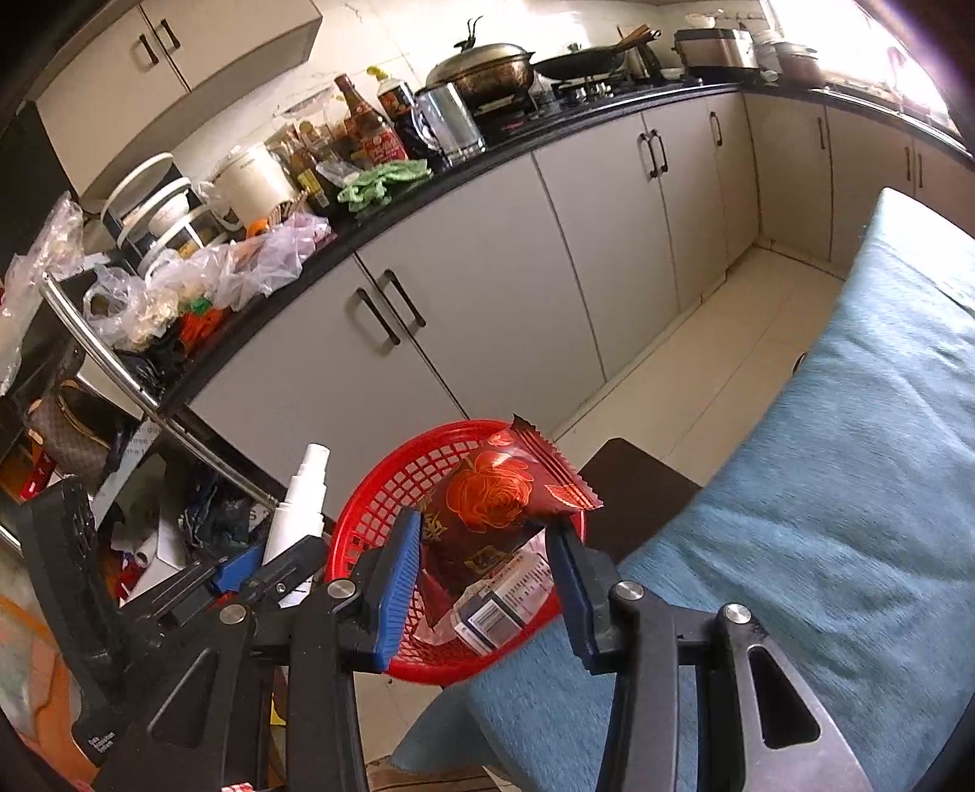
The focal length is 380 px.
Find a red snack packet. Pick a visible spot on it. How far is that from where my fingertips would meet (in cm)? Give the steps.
Where the fingertips would meet: pixel (482, 524), depth ≈ 12.9 cm
Red snack packet: pixel (516, 477), depth ≈ 11.4 cm
Forward = object depth - fingertip depth = 11.4 - 12.9 = -1.5 cm
Right of the fingertips ≈ 1.0 cm
Down from the fingertips ≈ -1.9 cm
Straight-line distance = √(forward² + right² + down²) = √((-1.5)² + 1.0² + (-1.9)²) = 2.6 cm
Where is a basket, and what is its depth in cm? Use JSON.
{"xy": [407, 474], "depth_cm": 33.2}
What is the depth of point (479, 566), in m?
0.113
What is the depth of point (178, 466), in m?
0.824
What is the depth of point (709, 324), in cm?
106.5
